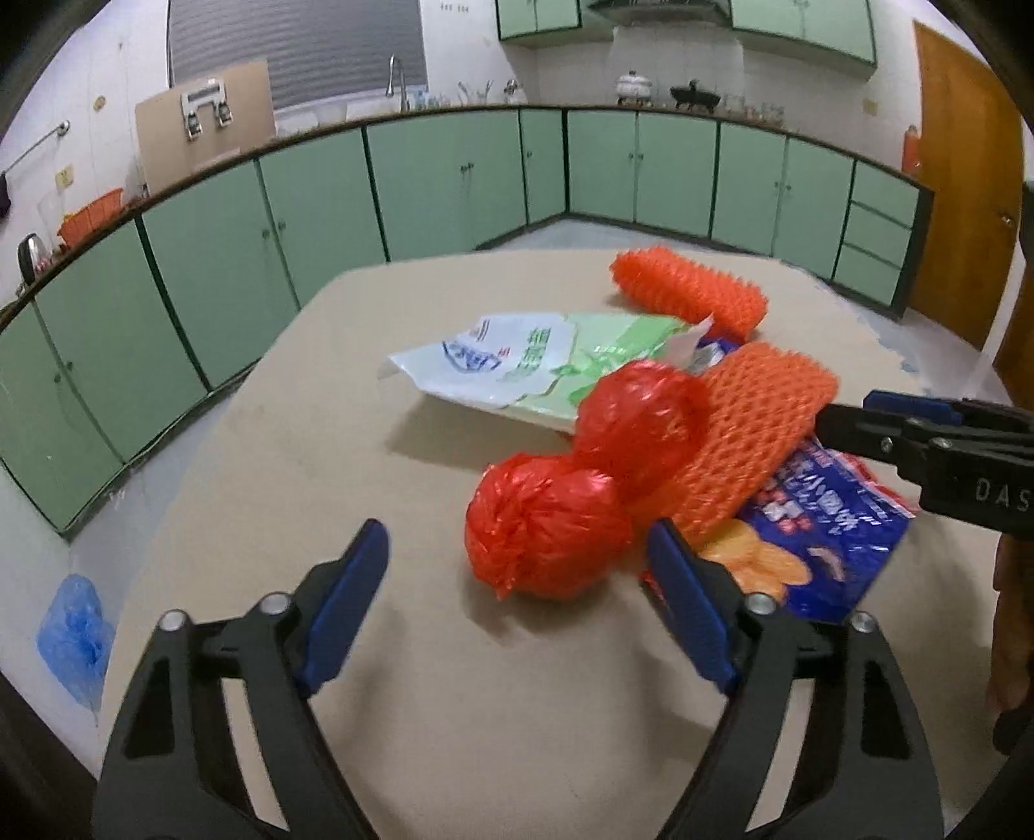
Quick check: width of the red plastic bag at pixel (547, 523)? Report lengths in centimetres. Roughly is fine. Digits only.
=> 5
